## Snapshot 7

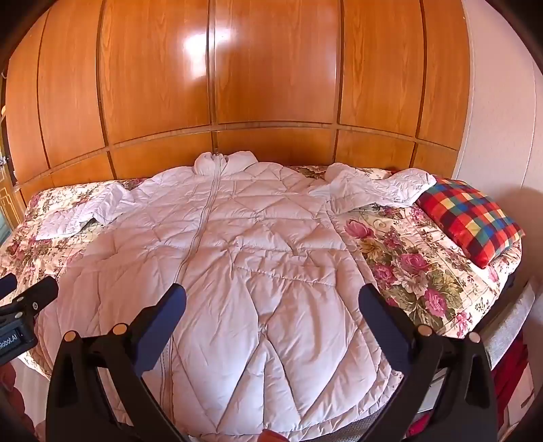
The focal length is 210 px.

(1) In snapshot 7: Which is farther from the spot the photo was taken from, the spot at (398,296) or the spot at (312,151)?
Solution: The more distant is the spot at (312,151).
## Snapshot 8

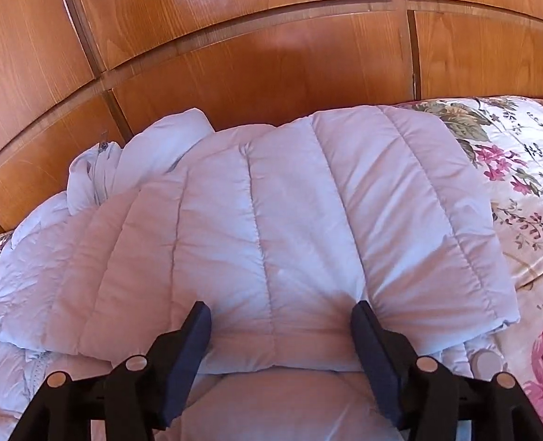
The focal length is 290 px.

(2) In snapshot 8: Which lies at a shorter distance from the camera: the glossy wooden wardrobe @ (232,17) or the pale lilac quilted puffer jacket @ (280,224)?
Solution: I'd say the pale lilac quilted puffer jacket.
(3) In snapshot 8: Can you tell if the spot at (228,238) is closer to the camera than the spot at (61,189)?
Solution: yep
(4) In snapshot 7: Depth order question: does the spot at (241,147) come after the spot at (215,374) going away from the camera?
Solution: yep
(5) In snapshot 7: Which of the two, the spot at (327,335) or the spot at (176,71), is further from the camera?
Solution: Probably the spot at (176,71).
